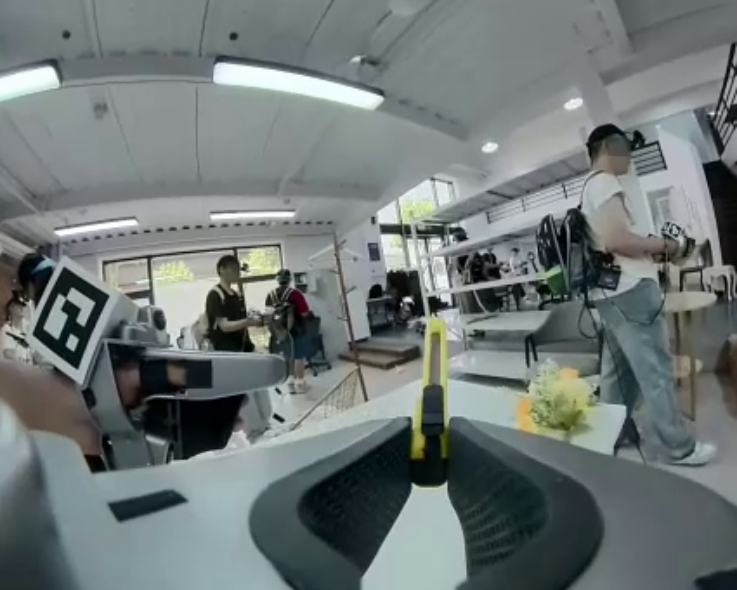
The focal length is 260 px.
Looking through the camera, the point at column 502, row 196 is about 2.3 m away.
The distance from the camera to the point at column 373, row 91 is 1.7 m.
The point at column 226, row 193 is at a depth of 3.3 m.
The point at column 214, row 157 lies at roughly 2.7 m from the camera.
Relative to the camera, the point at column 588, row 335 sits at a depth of 1.3 m.
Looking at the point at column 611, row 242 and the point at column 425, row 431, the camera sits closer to the point at column 425, row 431.
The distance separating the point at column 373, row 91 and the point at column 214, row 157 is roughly 2.0 m.
